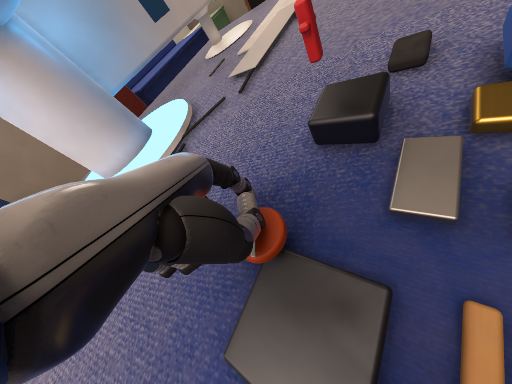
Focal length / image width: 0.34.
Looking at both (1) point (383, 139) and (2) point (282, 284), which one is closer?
(2) point (282, 284)

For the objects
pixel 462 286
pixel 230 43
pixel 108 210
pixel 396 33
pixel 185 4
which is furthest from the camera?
pixel 230 43

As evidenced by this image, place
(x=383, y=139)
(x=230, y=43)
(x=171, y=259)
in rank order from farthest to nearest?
(x=230, y=43) > (x=383, y=139) > (x=171, y=259)

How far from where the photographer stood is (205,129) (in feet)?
1.879

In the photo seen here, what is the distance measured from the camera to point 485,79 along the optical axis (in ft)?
0.752

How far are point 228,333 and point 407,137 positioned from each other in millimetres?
321

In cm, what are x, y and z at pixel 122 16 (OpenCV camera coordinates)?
(-50.1, -65.9, 71.0)

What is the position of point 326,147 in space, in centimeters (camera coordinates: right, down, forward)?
(11.0, -6.9, 29.6)

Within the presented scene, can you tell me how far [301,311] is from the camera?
0.182 m

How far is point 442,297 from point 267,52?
2.587ft

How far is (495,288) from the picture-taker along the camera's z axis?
140 millimetres

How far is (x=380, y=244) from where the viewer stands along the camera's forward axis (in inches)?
7.50

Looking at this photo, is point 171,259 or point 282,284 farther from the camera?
point 282,284

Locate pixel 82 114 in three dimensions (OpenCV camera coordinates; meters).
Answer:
(-0.501, -0.224, 0.547)

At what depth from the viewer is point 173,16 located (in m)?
0.846

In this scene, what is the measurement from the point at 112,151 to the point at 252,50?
0.619m

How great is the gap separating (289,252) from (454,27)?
43.7 cm

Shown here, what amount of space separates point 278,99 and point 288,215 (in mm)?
317

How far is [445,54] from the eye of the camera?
279mm

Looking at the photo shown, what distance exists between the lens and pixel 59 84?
1.664 feet

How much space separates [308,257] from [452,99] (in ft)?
0.874

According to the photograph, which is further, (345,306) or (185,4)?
(185,4)

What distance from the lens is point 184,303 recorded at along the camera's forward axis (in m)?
0.269
